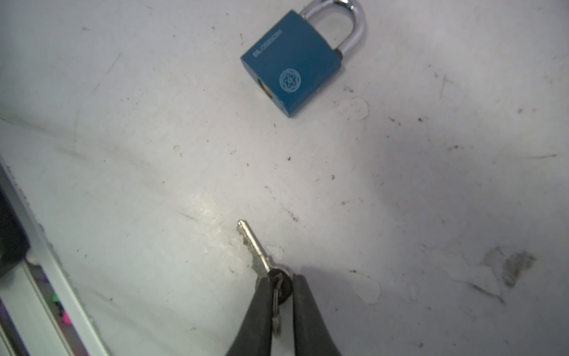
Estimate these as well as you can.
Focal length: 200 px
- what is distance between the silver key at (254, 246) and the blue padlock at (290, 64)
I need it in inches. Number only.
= 3.4
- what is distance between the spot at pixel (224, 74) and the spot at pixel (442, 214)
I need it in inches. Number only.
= 5.2
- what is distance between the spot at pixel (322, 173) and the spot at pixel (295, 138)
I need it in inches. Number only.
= 0.9
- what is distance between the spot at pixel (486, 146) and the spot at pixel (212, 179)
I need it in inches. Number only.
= 5.5
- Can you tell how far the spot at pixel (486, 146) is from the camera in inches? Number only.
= 3.9
